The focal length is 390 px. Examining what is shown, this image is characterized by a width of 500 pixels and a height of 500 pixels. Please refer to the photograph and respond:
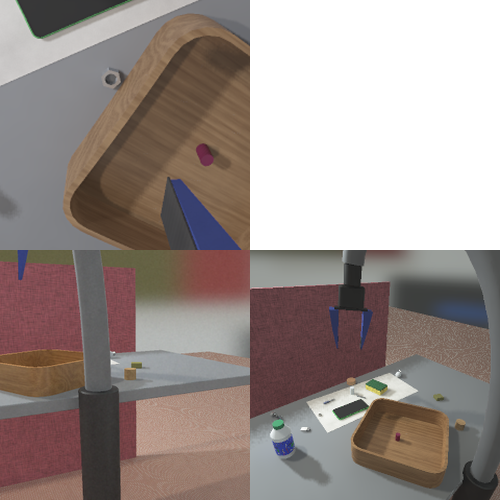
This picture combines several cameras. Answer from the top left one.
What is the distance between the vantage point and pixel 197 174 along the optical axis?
48.6cm

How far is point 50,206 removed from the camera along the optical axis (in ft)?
1.64

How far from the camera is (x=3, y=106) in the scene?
42.9 centimetres

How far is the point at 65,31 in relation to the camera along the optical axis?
15.54 inches
